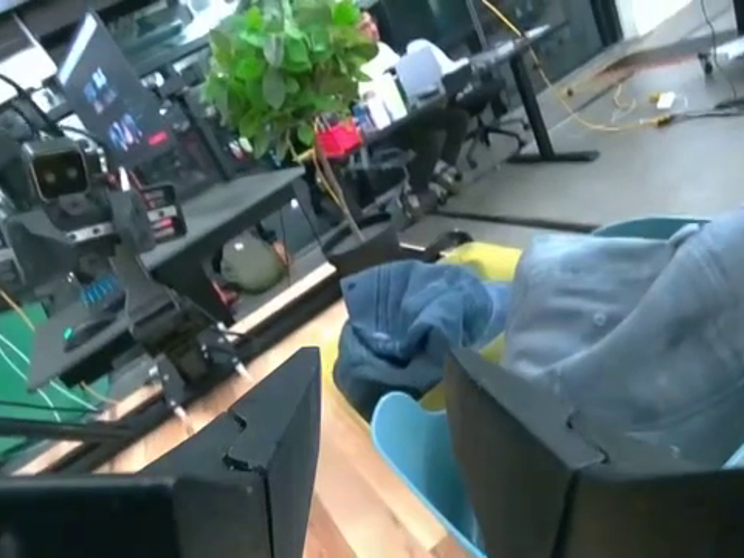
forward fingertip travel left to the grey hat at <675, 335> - 12.5 cm
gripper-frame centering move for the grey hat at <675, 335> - right: 15.2 cm; down: 5.7 cm
